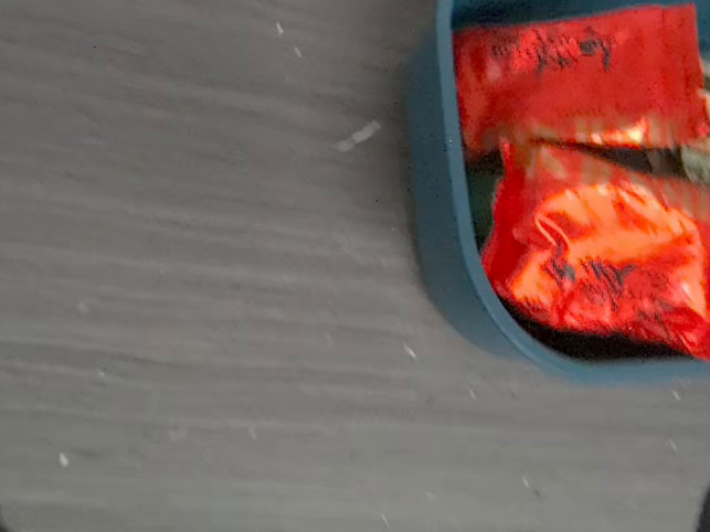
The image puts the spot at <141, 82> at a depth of 0.288 metres.
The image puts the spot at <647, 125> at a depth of 0.271 metres.
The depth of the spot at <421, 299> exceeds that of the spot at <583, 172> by 0.055 metres.
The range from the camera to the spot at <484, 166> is 0.292 metres.
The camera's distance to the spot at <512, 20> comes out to 0.340 metres.
